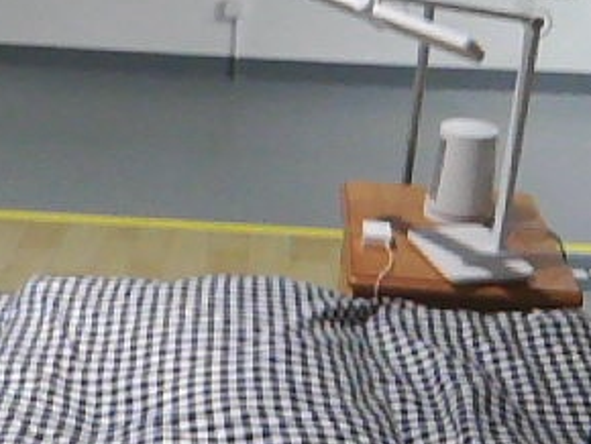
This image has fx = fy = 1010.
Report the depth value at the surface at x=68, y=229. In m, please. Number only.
3.04
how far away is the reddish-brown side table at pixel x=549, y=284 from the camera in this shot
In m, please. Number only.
1.78
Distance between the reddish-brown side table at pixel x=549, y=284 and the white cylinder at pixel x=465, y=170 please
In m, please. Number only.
0.29
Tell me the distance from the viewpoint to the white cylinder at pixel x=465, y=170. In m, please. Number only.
1.96
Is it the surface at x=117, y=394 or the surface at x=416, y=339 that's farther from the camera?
surface at x=416, y=339
